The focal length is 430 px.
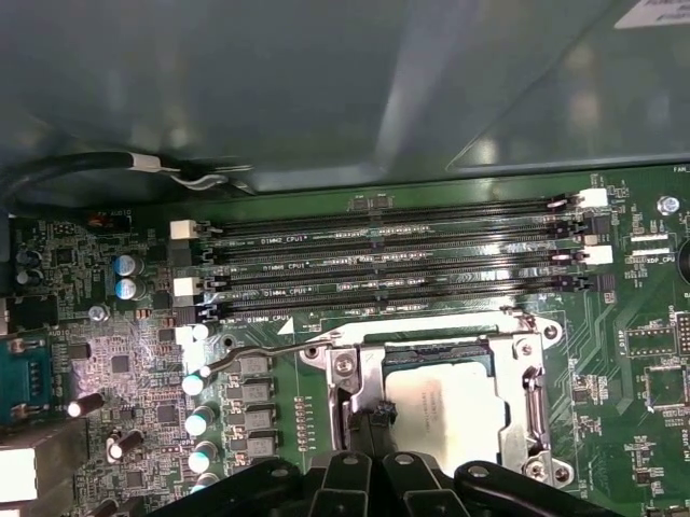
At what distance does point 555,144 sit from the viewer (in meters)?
0.139

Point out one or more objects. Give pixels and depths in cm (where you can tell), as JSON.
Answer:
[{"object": "thin wire lever", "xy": [260, 353]}, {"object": "cpu", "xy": [452, 415], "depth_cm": 16.1}]

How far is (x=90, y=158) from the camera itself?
0.113 metres

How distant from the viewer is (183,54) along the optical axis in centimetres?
7.3

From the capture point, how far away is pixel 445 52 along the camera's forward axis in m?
0.076

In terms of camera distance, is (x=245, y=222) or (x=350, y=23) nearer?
(x=350, y=23)

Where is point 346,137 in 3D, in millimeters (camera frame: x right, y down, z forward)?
(1, -37, 124)

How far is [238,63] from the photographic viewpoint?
7.7cm

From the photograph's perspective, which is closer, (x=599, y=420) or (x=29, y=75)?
(x=29, y=75)

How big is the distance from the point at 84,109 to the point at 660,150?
18.6cm

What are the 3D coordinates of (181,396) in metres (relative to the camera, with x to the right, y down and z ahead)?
(-0.064, 0.052, 0.168)

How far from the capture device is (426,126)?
0.372 ft

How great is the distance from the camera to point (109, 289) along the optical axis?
16.9cm

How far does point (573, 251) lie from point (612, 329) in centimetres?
3.9

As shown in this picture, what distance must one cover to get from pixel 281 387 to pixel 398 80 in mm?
124

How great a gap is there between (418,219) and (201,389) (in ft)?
0.347

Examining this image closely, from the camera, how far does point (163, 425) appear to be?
0.551 ft

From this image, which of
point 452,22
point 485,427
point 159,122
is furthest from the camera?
point 485,427
